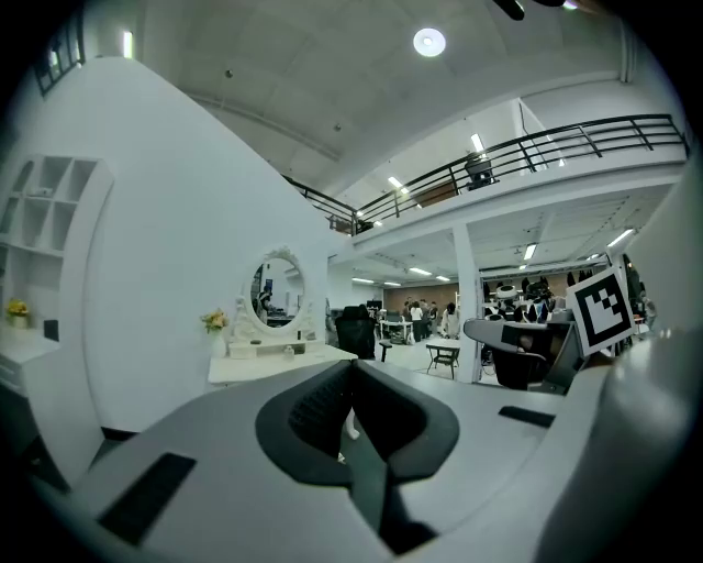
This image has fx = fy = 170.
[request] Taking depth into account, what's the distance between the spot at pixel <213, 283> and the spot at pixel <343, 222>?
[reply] The straight-line distance between the spot at pixel <213, 283> and the spot at pixel <343, 222> is 13.0 ft.
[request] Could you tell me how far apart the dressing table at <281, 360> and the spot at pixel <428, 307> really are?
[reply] The direct distance between the dressing table at <281, 360> and the spot at pixel <428, 307> works out to 21.3 ft.
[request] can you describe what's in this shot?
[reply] A wide fisheye view past a black two-fingered gripper into a large white room with a dressing table and mirror, white shelving on the left, a railed upper level, and people in a work area at the back.
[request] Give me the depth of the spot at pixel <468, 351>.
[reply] Measured from the camera, the spot at pixel <468, 351> is 7.0 ft away.
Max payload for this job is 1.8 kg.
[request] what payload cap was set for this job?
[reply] 1.8 kg
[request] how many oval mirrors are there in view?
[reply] One
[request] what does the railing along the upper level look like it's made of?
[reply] Dark metal
